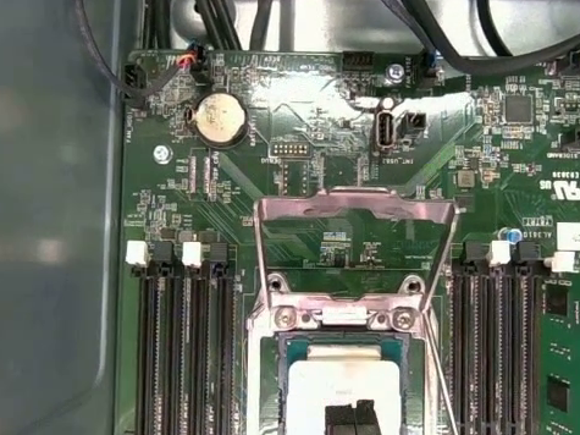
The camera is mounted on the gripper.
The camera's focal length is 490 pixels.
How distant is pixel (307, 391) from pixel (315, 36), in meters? 0.150 meters
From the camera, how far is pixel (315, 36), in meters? 0.215 meters
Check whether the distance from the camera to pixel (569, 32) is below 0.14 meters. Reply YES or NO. NO
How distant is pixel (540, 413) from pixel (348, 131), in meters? 0.134 meters
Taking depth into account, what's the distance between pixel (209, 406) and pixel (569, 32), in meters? 0.223 meters
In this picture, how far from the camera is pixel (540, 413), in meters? 0.179 meters
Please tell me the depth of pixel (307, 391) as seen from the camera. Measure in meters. 0.183 meters
